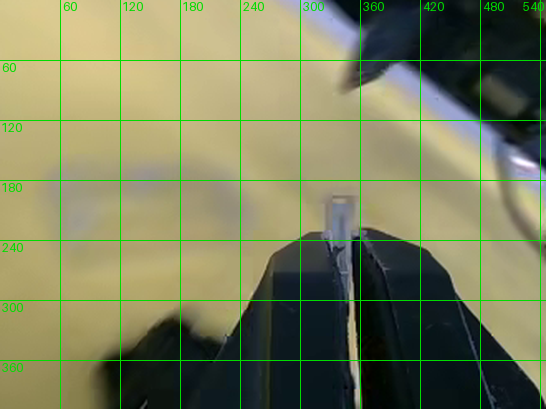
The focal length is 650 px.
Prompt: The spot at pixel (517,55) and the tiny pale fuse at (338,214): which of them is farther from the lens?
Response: the spot at pixel (517,55)

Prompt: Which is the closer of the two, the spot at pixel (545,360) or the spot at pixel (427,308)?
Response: the spot at pixel (427,308)

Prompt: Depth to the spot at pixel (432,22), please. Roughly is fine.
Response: 23 centimeters

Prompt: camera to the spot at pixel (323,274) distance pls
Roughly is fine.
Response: 8 centimeters

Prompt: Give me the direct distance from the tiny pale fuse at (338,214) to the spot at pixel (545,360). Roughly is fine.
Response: 35 centimeters

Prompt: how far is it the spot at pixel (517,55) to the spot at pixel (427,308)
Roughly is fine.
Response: 17 centimeters

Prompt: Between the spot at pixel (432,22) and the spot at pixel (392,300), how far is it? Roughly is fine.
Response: 18 centimeters

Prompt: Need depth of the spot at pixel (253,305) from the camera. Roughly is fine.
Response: 8 centimeters

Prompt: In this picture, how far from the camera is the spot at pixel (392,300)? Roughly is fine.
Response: 7 centimeters

